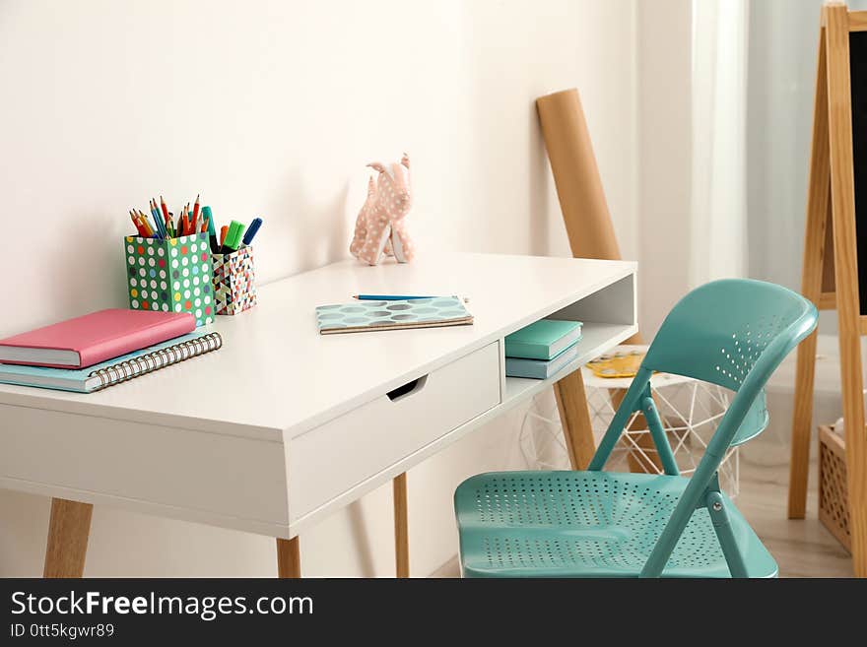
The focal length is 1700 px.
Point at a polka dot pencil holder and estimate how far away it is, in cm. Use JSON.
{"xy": [170, 275], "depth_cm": 204.0}
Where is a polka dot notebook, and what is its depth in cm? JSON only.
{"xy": [391, 314], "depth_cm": 207.7}
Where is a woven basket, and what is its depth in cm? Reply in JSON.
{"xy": [833, 485], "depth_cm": 296.5}
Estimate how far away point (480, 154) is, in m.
2.90
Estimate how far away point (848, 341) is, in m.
2.68
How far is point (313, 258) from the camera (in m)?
2.46
